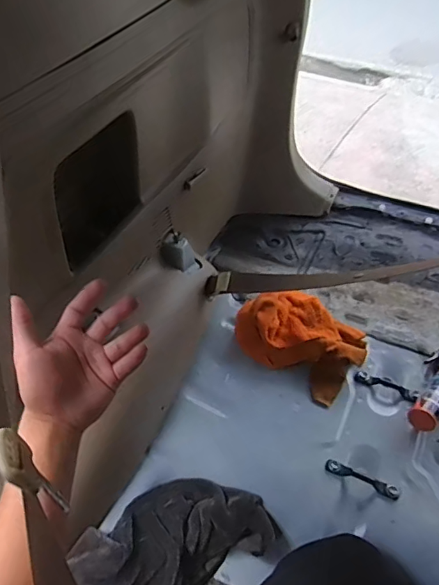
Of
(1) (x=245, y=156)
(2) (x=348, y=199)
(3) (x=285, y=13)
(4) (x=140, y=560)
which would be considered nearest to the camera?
(4) (x=140, y=560)

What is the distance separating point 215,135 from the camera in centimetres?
110.7

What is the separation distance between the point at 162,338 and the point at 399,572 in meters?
0.54

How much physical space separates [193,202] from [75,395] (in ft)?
2.55

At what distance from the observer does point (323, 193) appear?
1.33 meters

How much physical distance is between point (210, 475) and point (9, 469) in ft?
1.91

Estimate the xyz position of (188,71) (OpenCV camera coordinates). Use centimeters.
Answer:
(-5.4, -36.2, 82.3)

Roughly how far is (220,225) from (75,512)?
2.513ft

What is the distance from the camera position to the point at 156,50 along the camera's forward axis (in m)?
0.74

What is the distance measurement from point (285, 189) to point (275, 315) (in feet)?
1.42

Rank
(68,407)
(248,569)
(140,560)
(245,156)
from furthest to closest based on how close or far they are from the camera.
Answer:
1. (245,156)
2. (248,569)
3. (140,560)
4. (68,407)

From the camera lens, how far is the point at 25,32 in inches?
20.04

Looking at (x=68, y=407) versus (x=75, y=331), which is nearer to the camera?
(x=68, y=407)

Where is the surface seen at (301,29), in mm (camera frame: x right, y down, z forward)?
(160, -530, 1045)

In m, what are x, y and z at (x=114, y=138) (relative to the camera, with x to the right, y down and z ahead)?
(-0.163, -0.235, 0.744)

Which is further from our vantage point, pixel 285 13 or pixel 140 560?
pixel 285 13

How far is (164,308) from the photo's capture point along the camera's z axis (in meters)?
0.94

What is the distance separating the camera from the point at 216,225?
121.8cm

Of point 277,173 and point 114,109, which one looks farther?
point 277,173

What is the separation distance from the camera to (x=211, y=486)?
824 millimetres

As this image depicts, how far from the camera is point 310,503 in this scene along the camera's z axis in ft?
2.67

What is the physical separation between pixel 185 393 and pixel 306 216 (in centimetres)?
64.2

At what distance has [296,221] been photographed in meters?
1.32
